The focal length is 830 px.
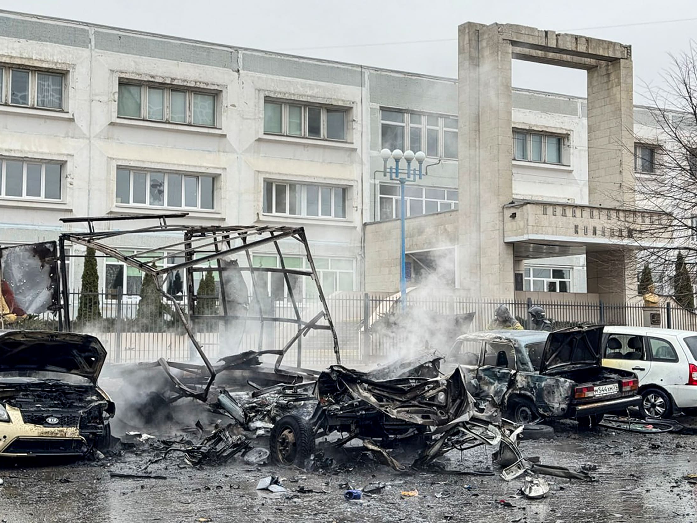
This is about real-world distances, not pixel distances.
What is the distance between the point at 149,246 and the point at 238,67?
804 centimetres

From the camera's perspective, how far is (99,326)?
1860 centimetres

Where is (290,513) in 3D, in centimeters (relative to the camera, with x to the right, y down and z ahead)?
(-51, 222, 731)

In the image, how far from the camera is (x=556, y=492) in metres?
8.26

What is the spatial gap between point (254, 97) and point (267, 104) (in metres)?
0.85

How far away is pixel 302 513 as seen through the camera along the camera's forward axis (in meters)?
7.27

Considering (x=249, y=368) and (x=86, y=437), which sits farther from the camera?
(x=249, y=368)

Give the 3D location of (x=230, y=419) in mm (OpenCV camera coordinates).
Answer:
(-1498, 2007, 10568)

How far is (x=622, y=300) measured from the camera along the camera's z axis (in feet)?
96.8

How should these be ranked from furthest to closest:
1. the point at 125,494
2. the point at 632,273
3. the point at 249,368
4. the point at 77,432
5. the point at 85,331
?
the point at 632,273 > the point at 85,331 > the point at 249,368 > the point at 77,432 > the point at 125,494

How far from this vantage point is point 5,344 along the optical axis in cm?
1027

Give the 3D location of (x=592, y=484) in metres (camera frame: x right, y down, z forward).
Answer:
(2.54, 2.33, 8.67)

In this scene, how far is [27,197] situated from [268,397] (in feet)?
73.6

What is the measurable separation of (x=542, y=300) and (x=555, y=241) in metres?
2.56

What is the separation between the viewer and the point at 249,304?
56.0ft

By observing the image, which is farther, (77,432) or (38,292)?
(38,292)

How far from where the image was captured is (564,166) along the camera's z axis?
42168 millimetres

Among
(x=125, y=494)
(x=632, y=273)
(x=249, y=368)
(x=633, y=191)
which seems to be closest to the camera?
(x=125, y=494)

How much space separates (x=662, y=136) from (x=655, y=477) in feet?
118

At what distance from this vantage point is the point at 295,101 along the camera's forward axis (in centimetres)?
3464

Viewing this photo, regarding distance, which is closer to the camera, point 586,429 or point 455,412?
point 455,412

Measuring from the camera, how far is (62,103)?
101 ft

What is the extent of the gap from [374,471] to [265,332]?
8361mm
